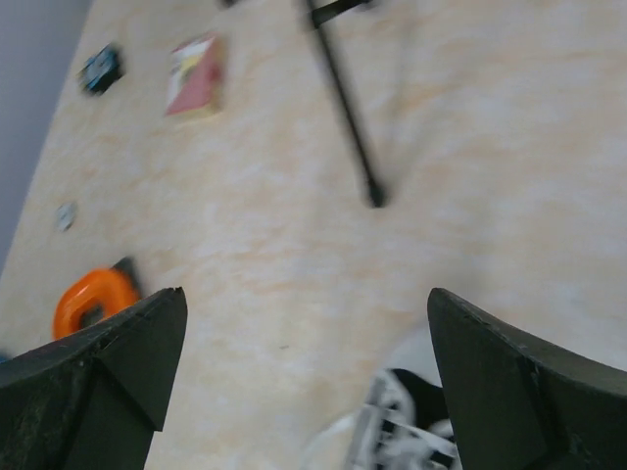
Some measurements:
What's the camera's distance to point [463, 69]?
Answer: 37.5 centimetres
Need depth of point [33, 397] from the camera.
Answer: 6.8 centimetres
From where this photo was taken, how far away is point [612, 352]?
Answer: 28.6 centimetres
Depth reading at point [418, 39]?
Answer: 40.1 centimetres
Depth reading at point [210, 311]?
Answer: 44.4 centimetres
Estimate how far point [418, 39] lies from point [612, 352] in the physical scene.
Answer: 30.8 centimetres
